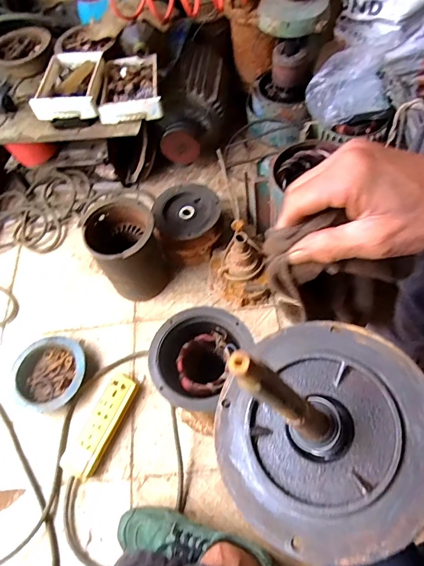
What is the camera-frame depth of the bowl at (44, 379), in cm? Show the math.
Opposite edges: (48, 337), (48, 413)
Actual size across the view ≈ 15.3 cm
Apparent size = 413 − 337 = 76 px
Focal length ≈ 400 px
Depth = focal length × actual size ÷ apparent size = 400 × 15.3 ÷ 76 = 80.5 cm
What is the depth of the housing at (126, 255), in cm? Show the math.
Opposite edges: (111, 198), (144, 302)
Actual size across the view ≈ 23.0 cm
Apparent size = √((144 − 111)² + (302 − 198)²) = 109 px
Depth = focal length × actual size ÷ apparent size = 400 × 23.0 ÷ 109 = 84.4 cm
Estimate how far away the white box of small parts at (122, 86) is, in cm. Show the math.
Opposite edges: (130, 56), (130, 121)
Actual size across the view ≈ 14.1 cm
Apparent size = 121 − 56 = 65 px
Depth = focal length × actual size ÷ apparent size = 400 × 14.1 ÷ 65 = 86.8 cm
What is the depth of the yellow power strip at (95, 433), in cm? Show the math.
Opposite edges: (129, 375), (71, 476)
Actual size across the view ≈ 21.9 cm
Apparent size = √((129 − 71)² + (476 − 375)²) = 116 px
Depth = focal length × actual size ÷ apparent size = 400 × 21.9 ÷ 116 = 75.5 cm
